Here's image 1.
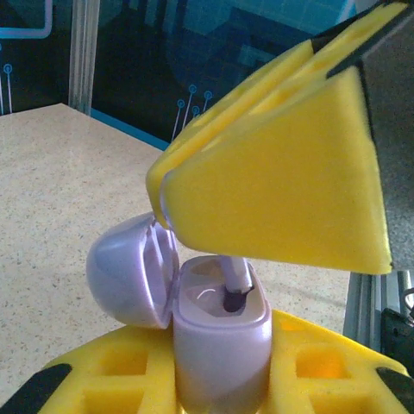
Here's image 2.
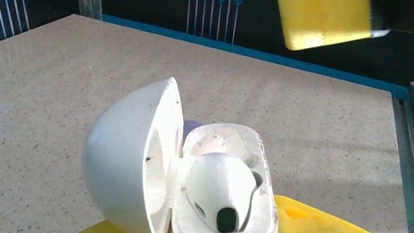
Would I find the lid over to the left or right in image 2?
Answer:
Left
